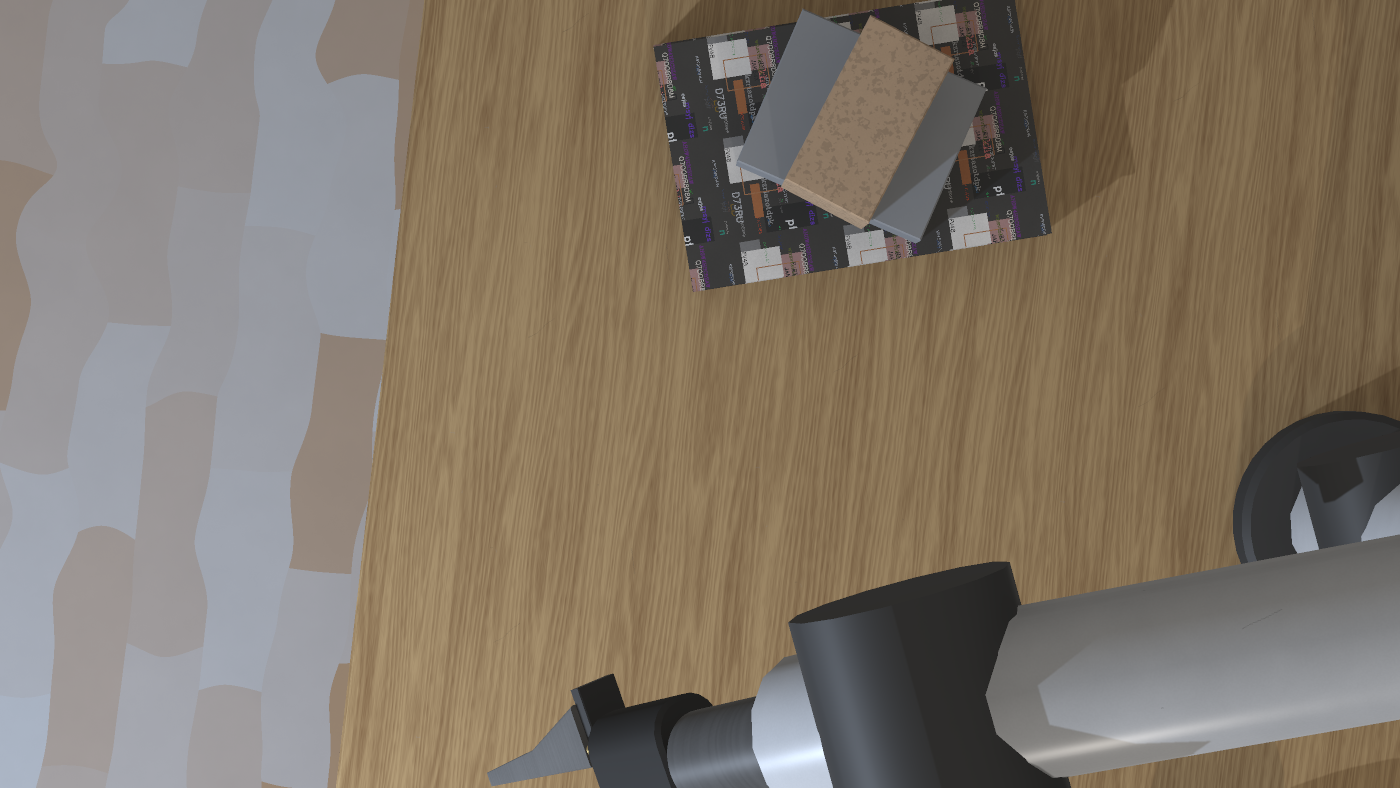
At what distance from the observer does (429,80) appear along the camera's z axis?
64.08 inches

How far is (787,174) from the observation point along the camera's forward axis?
149.6cm

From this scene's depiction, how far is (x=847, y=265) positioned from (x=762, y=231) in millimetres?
49

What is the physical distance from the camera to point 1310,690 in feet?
3.738

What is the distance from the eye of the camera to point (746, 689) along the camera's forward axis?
5.354ft

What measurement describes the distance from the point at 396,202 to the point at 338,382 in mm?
145

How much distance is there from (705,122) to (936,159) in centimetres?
12.7

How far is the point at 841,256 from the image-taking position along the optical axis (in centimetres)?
160.5

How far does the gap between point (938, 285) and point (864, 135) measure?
0.518 feet

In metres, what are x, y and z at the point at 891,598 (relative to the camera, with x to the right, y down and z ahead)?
(0.075, 0.080, 1.185)

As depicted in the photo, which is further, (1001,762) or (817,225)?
(817,225)

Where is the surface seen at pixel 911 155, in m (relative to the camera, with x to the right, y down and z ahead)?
(0.109, -0.123, 1.566)

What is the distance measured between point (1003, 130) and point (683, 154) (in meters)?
0.170

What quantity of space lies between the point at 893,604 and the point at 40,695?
131.9cm

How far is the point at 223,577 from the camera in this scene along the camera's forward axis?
233.2 cm

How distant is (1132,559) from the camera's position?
5.351 ft

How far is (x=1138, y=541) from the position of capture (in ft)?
5.350

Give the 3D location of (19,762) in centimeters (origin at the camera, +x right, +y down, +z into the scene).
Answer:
(-52.4, 28.4, 233.4)

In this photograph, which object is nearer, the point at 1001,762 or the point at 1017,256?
the point at 1001,762

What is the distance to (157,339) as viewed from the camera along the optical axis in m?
2.330
